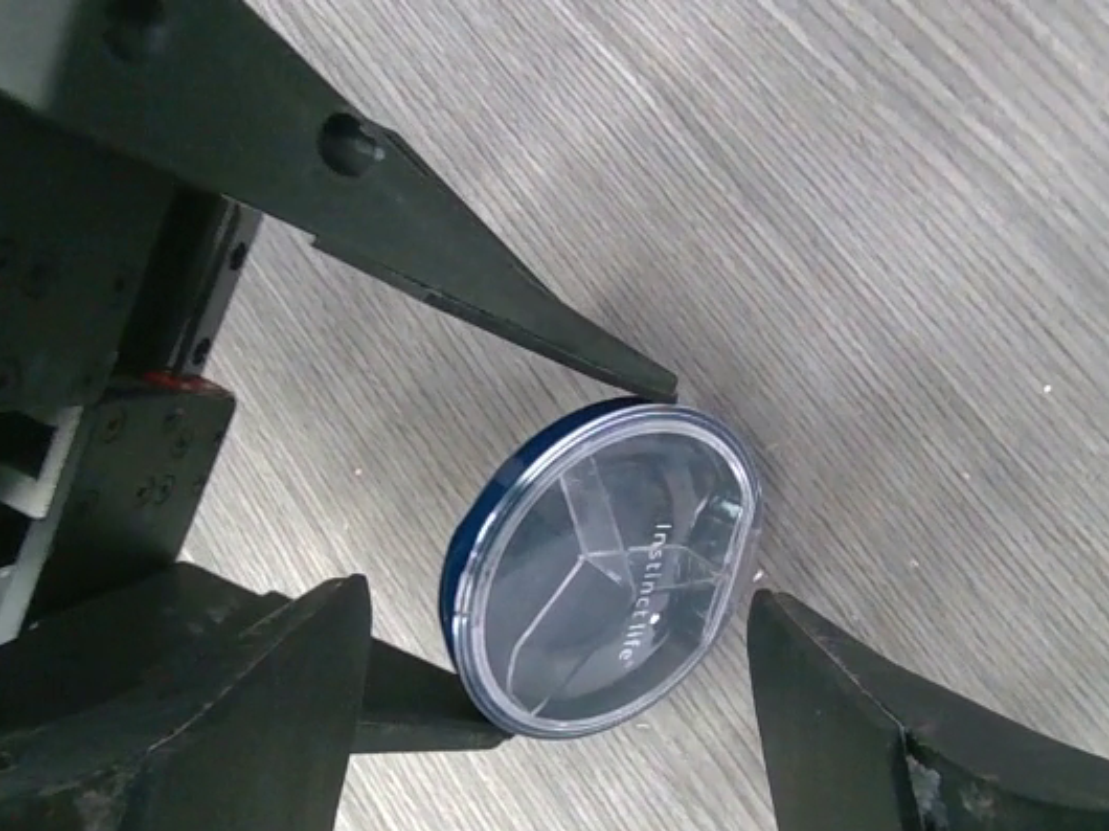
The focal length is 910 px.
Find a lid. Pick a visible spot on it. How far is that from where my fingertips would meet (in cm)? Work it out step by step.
Where the fingertips would meet: pixel (549, 607), depth ≈ 14.9 cm
Lid: pixel (603, 543), depth ≈ 17.7 cm
Ahead = object depth - fingertip depth = 17.7 - 14.9 = 2.8 cm
Right of the fingertips ≈ 1.0 cm
Down from the fingertips ≈ -0.9 cm
Total distance = √(ahead² + right² + down²) = √(2.8² + 1.0² + (-0.9)²) = 3.1 cm
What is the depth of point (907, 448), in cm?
21.4
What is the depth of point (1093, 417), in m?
0.20
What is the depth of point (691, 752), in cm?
23.1
